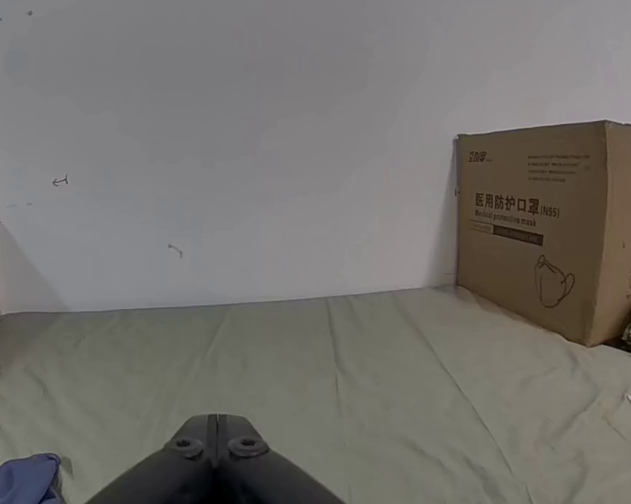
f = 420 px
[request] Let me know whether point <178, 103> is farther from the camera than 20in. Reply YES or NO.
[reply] YES
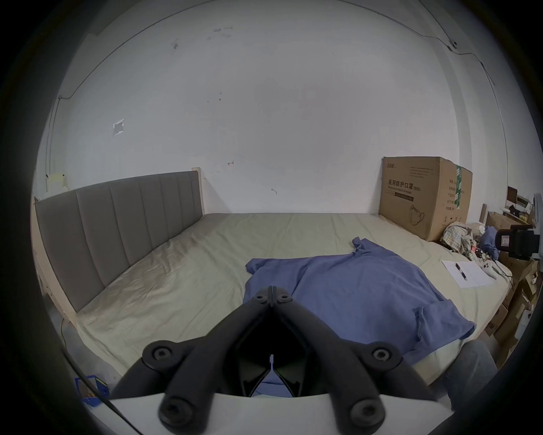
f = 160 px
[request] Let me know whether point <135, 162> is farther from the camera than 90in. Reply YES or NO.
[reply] NO
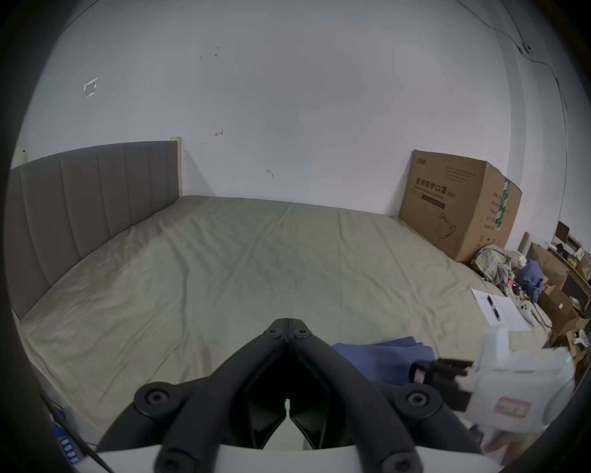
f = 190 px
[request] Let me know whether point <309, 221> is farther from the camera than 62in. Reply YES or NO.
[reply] NO
